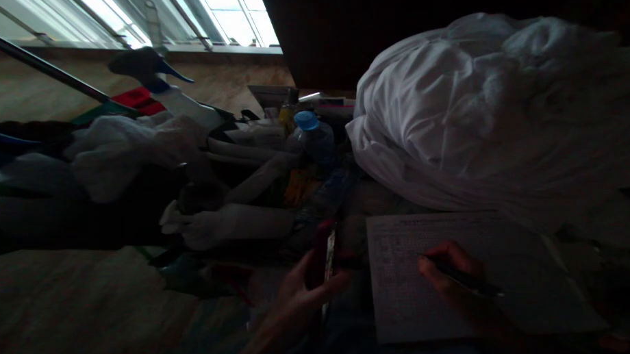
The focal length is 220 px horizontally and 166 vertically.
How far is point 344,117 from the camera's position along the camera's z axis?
497 mm

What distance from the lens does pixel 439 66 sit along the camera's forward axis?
21.6 cm

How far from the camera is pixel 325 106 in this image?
19.91 inches

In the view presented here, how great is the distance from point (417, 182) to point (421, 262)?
15.5cm

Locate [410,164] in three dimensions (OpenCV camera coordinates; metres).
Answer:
(0.154, -0.027, 0.323)

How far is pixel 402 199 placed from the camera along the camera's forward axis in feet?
1.356

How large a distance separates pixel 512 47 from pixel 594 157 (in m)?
0.185

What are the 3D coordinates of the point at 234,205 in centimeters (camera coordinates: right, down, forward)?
(-11.6, 5.8, 36.7)

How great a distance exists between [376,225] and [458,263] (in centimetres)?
14.5

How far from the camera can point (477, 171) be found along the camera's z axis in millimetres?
206

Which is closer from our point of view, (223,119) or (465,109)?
(465,109)

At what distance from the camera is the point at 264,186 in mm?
442

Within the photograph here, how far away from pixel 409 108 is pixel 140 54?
415mm

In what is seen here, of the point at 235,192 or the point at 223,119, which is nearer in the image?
the point at 235,192

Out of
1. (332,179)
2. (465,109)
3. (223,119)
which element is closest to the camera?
(465,109)

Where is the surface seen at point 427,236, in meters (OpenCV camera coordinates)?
(0.187, 0.133, 0.329)

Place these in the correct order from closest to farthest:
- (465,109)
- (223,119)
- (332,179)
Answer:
(465,109) < (332,179) < (223,119)

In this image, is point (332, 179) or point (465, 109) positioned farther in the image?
point (332, 179)

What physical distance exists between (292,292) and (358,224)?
20.5 centimetres

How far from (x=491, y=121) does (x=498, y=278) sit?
0.988ft

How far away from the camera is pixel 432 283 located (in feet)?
0.796

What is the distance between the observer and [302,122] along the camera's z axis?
1.097ft

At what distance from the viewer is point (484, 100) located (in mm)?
177
